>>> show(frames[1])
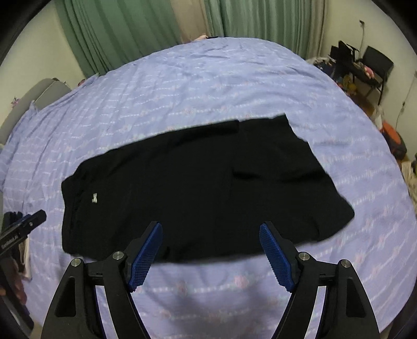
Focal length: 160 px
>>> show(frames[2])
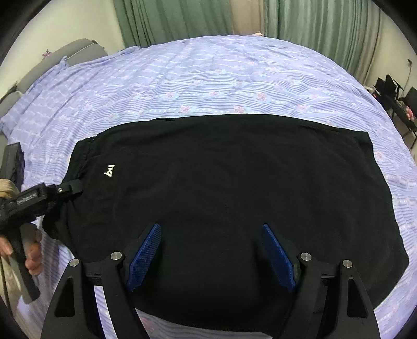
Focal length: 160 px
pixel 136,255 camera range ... 7.3 cm
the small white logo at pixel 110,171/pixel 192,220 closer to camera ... pixel 192,220
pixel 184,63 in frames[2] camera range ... 36.8 cm
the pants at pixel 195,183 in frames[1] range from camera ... 24.1 cm
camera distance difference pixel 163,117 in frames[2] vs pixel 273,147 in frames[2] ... 4.0 cm
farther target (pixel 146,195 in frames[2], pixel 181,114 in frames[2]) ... pixel 181,114 in frames[2]
